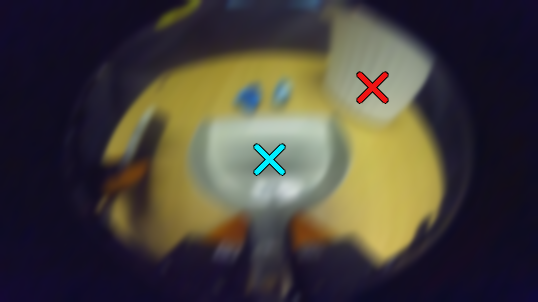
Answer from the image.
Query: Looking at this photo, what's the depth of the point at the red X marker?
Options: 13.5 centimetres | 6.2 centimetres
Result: 13.5 centimetres
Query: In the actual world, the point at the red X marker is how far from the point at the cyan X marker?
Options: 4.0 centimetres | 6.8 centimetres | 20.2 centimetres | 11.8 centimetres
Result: 20.2 centimetres
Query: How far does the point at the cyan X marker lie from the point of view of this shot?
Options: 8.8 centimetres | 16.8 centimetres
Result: 16.8 centimetres
